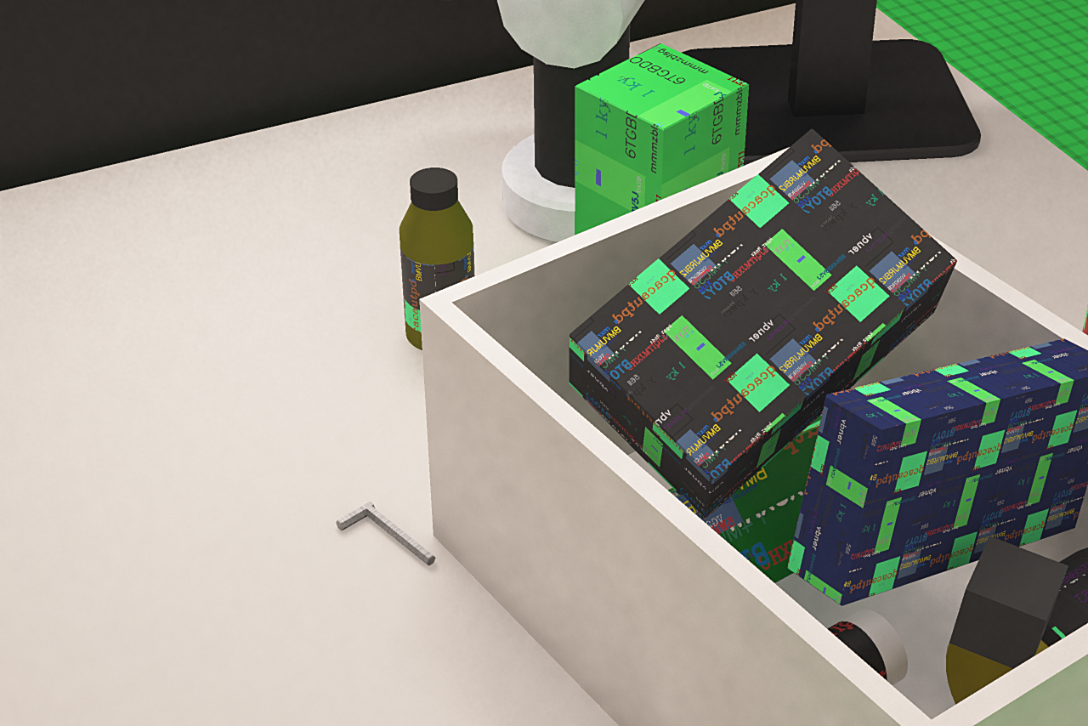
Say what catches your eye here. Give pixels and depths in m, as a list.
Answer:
- block [1007, 604]: 0.889 m
- box [943, 469]: 0.893 m

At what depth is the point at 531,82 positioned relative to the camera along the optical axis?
1532 mm

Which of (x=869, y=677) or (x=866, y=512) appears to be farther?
(x=866, y=512)

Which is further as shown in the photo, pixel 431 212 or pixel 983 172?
pixel 983 172

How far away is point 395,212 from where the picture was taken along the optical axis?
138.6 centimetres

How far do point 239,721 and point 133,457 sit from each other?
23.1cm

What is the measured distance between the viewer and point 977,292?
3.359ft

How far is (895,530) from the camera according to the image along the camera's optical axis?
0.889 metres

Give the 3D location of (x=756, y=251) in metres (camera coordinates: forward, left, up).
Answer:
(0.964, -0.107, 0.056)

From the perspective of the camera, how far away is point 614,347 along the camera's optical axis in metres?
0.945

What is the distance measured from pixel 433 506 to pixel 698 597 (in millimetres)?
259

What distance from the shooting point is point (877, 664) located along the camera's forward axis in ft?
3.234

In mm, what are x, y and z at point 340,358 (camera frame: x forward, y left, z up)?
(1251, 133, 3)

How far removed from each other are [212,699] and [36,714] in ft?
0.302

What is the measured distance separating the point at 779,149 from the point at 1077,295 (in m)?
0.254

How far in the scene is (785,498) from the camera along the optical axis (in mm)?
1000

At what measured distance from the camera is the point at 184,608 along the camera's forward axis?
1073mm
